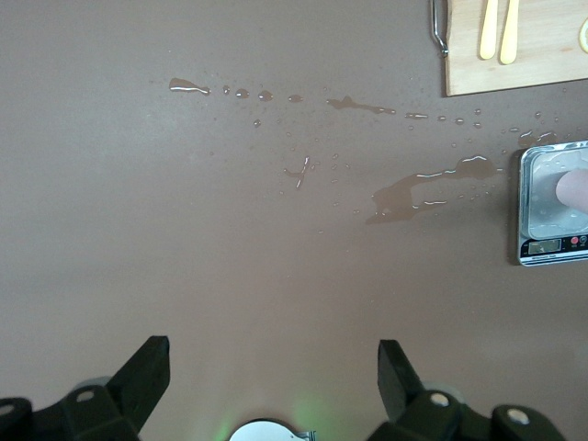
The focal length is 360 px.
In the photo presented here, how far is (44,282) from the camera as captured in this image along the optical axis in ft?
2.065

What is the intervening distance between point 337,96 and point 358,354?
0.466m

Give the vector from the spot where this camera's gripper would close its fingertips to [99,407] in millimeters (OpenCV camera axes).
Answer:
(-45, -11, -66)

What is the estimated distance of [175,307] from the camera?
2.116 feet

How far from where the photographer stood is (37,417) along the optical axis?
0.333 ft

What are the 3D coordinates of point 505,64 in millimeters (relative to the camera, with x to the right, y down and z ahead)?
(316, -241, 533)

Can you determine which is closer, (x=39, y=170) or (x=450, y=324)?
(x=39, y=170)

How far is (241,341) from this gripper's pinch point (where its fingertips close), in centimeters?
53.2

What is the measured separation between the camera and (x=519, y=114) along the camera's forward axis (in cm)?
56.8

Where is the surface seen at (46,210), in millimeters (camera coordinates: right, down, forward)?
(-424, -23, 598)

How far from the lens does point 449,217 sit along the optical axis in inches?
24.01

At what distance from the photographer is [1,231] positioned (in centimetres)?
60.5

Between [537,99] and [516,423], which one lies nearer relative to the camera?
[516,423]

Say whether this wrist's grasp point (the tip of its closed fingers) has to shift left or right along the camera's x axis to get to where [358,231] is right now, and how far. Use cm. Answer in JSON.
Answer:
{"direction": "right", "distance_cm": 11.7}

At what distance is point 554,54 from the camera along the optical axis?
53.2 centimetres

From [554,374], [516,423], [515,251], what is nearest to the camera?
[516,423]

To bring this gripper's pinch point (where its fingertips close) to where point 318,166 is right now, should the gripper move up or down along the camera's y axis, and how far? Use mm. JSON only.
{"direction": "up", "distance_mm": 157}

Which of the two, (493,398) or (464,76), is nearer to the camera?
(464,76)

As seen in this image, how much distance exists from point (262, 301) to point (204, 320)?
0.113m

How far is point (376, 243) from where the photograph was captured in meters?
0.620

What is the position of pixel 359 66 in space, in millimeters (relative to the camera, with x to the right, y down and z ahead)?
(97, -244, 548)

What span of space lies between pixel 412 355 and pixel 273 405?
11.36 inches

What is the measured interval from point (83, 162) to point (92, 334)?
0.319m

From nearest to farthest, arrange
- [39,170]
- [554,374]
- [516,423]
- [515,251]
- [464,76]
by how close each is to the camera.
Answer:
[516,423]
[464,76]
[39,170]
[515,251]
[554,374]

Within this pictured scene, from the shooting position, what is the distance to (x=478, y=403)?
704 mm

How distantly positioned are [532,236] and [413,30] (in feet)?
1.249

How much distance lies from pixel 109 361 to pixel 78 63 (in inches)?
20.63
